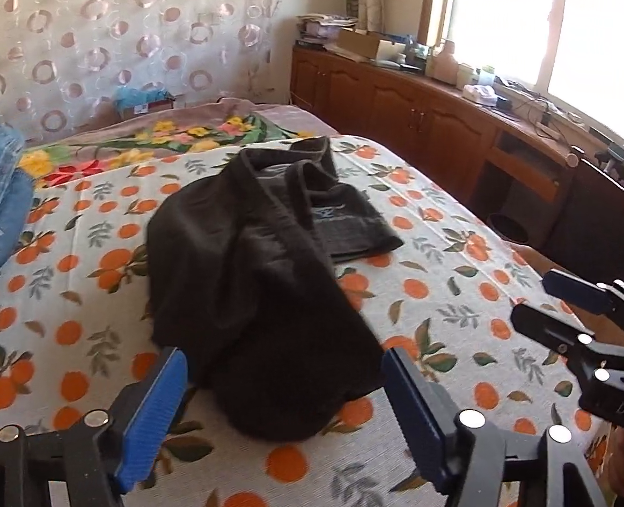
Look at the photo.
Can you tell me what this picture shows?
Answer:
A dark piece of clothing lies crumpled on a bed with a fruit-patterned sheet, with gripper jaws in the foreground and a wooden cabinet under a bright window behind.
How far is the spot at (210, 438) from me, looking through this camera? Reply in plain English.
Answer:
I'd estimate 0.5 feet.
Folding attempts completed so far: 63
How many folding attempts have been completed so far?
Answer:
So far, 63 folding attempts have been completed.
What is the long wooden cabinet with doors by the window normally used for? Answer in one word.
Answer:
Storage
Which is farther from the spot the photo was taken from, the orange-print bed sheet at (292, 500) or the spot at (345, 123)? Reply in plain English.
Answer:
The spot at (345, 123) sits farther back.
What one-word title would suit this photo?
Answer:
Laundry
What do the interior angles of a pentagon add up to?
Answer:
The interior angles of a pentagon add up to 540 degrees.
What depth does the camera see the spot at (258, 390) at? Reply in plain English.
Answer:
Its depth is about 0.5 feet.
